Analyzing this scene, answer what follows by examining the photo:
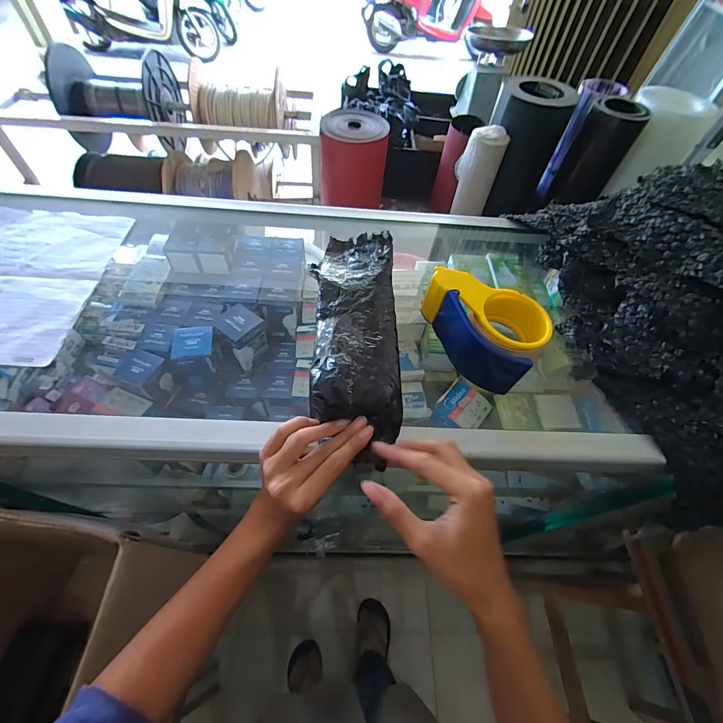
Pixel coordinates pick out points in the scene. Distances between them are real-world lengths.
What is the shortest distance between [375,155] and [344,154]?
116 mm

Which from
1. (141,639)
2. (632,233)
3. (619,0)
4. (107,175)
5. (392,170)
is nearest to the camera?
(141,639)

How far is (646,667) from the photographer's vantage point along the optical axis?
3.547 ft

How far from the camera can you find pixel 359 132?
1.21m

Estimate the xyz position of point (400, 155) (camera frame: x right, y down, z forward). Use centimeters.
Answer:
(16.9, -90.5, 152.0)

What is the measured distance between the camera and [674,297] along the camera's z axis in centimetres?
38.6

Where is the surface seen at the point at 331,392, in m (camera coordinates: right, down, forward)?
(-0.025, 0.026, 0.289)

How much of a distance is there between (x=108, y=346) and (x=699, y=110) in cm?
181.0

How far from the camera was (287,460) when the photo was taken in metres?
0.28

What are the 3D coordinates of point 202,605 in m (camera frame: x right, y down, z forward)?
(-0.130, 0.199, 0.282)

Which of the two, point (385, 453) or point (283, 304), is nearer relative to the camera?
point (385, 453)

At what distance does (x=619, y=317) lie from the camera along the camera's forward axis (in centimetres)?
41.7

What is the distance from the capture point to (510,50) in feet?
4.63

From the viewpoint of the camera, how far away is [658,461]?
343 mm

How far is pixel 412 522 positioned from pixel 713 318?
1.335 ft

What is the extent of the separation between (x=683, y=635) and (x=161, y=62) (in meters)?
1.97

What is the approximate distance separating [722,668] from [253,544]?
610 millimetres

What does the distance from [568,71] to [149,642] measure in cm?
291.5

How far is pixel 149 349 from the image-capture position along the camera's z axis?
1.539ft

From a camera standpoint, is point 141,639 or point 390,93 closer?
point 141,639

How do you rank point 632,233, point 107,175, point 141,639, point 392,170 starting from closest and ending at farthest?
point 141,639
point 632,233
point 107,175
point 392,170

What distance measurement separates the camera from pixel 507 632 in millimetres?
233

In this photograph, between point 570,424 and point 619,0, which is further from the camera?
point 619,0
